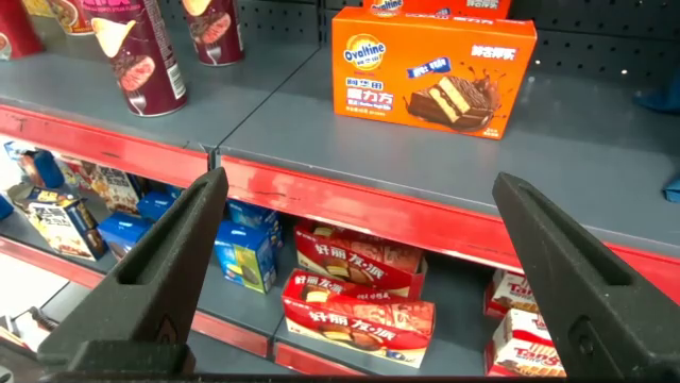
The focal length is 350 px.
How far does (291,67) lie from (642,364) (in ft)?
1.569

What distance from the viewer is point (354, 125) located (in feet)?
1.223

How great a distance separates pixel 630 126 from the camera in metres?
0.385

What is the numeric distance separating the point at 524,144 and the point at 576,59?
19.8cm

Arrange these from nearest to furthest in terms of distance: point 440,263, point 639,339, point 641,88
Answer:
point 639,339
point 641,88
point 440,263

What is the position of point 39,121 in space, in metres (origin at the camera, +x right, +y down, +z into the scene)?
(-0.346, -0.077, 0.401)

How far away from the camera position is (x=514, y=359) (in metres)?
0.515

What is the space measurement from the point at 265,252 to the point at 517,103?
1.508 feet

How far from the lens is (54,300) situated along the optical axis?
1.090 meters

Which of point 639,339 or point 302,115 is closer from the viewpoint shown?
point 639,339

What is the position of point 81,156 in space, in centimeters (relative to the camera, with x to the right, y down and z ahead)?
(-29.4, -3.6, 39.6)

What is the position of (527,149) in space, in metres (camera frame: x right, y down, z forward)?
(0.186, -0.039, 0.347)

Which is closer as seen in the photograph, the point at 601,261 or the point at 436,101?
the point at 601,261

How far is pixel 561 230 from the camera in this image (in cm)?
9.5

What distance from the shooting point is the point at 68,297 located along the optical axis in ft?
3.592

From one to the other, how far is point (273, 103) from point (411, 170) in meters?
0.186

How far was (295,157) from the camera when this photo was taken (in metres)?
0.328

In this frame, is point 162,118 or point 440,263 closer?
point 162,118

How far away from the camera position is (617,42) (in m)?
0.430

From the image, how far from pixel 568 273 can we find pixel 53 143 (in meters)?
0.508

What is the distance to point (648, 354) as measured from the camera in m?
0.063

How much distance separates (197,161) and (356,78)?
18.0 centimetres

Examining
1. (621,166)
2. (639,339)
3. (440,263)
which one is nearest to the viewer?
(639,339)
